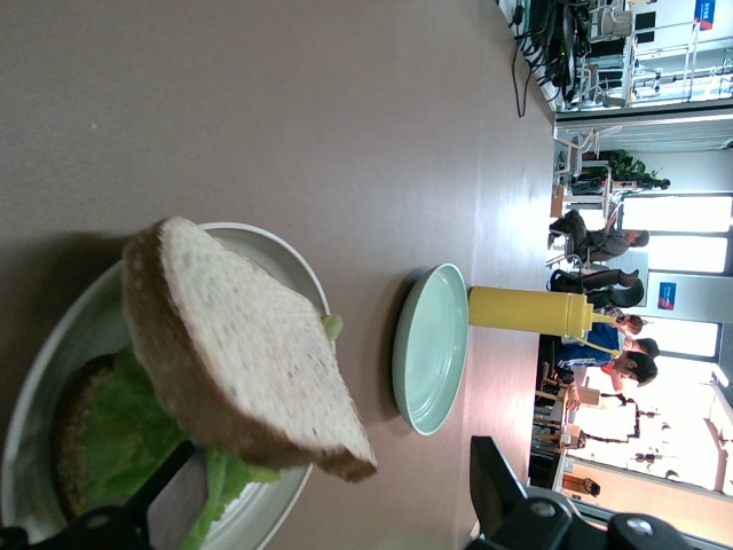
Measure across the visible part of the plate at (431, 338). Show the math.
Actual span ≈ 19.2 cm
Edge pixels: (420, 433), (439, 265)
Apparent span = √((439 - 420)² + (433 - 265)²) = 169 px
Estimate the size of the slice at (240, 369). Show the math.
Actual span ≈ 9.5 cm
Edge pixels: (183, 219), (279, 468)
Apparent span = √((279 - 183)² + (468 - 219)²) = 267 px
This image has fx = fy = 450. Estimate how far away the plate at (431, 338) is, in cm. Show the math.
Depth = focal length × actual span / apparent span = 450 × 19.2 / 169 = 51.1 cm
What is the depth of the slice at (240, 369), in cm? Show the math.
Depth = focal length × actual span / apparent span = 450 × 9.5 / 267 = 16.0 cm
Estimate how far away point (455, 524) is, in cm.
74.3
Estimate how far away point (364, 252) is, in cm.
40.6
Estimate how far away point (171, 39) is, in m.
0.220
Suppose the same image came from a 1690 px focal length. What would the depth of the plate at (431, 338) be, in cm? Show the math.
Depth = focal length × actual span / apparent span = 1690 × 19.2 / 169 = 192.0 cm
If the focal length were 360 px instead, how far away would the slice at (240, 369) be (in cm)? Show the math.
Depth = focal length × actual span / apparent span = 360 × 9.5 / 267 = 12.8 cm
